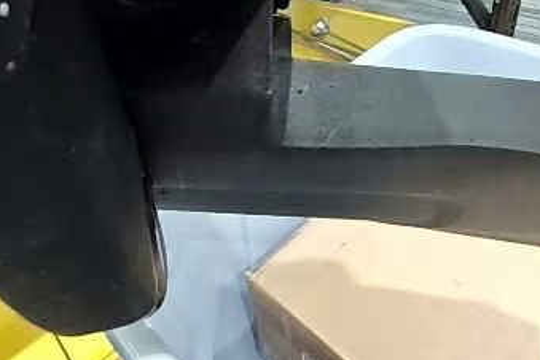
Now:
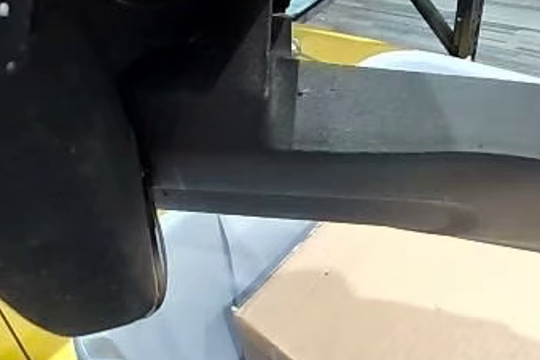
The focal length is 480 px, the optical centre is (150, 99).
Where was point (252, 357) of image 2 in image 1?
[263, 322]
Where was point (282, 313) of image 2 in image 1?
[296, 279]
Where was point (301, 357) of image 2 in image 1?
[313, 322]
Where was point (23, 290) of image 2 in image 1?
on the gripper
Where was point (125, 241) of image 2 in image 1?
on the gripper
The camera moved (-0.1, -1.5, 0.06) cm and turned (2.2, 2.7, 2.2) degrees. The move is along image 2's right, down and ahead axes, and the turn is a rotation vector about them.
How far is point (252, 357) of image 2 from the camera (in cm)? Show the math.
Match in image 1: (263, 322)
Lens distortion: small
Without the rotation = (263, 322) rotated by (-2.2, -2.7, -2.2) degrees = (250, 338)
Parallax in y = 338 − 357 = -19 px
Pixels from centre = 338 − 99 = 239 px
Depth = (focal length × move down − pixels from centre × move ahead) ÷ parallax = (480 × (-1.5) − 239 × 0.06) ÷ (-19) = (-720 − 14.34) ÷ (-19) = -734.34 ÷ (-19) = 38.6 cm
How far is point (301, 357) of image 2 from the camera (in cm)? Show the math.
Match in image 1: (313, 322)
Lens distortion: small
Without the rotation = (313, 322) rotated by (-2.2, -2.7, -2.2) degrees = (300, 335)
Parallax in y = 335 − 357 = -22 px
Pixels from centre = 335 − 99 = 236 px
Depth = (focal length × move down − pixels from centre × move ahead) ÷ parallax = (480 × (-1.5) − 236 × 0.06) ÷ (-22) = (-720 − 14.16) ÷ (-22) = -734.16 ÷ (-22) = 33.4 cm
